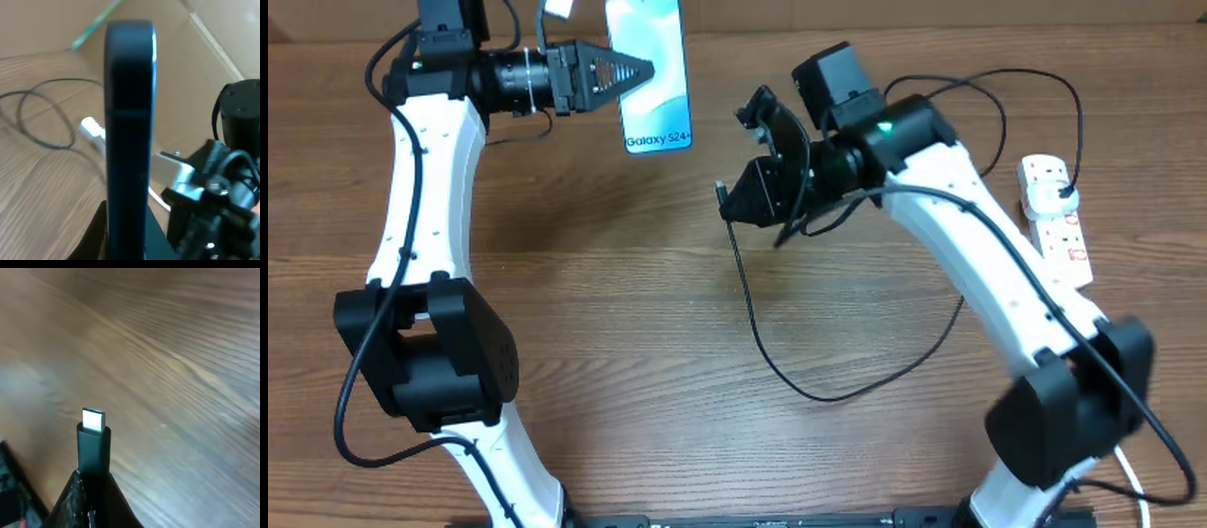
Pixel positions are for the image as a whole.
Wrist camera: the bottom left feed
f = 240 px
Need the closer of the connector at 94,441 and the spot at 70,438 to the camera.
I'd say the connector at 94,441.
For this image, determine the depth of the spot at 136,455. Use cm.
32.8cm from the camera.
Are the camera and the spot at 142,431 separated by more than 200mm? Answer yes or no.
yes
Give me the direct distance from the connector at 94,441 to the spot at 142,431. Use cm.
Just about 24.5cm.
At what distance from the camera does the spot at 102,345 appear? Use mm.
359mm or so.
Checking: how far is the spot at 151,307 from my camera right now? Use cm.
I'd say 31.5cm.
